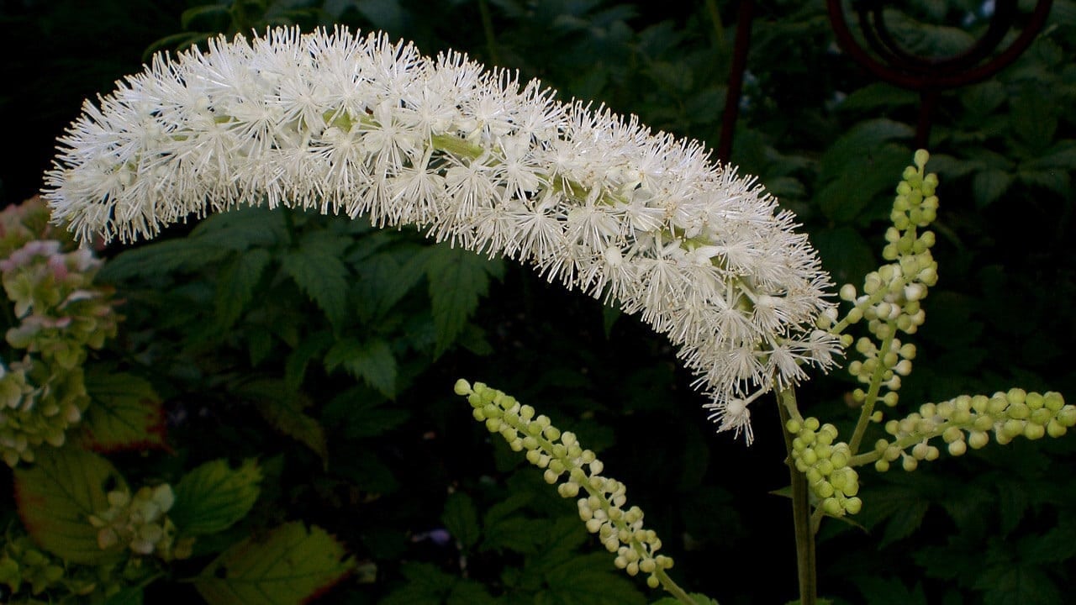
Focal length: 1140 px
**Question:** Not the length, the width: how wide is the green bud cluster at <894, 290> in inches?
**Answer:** 0.6

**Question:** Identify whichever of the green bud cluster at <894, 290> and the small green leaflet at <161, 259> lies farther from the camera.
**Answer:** small green leaflet

